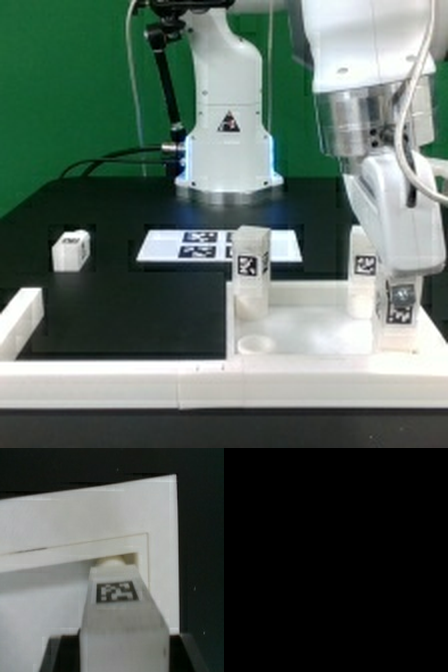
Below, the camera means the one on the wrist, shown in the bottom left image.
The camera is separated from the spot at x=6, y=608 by 15.0cm.
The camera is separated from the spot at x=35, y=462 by 14.1cm.
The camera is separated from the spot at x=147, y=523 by 12.3cm.
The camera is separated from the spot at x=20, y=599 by 15.0cm.
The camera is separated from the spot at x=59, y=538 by 12.0cm.
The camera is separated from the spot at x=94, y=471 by 14.5cm.
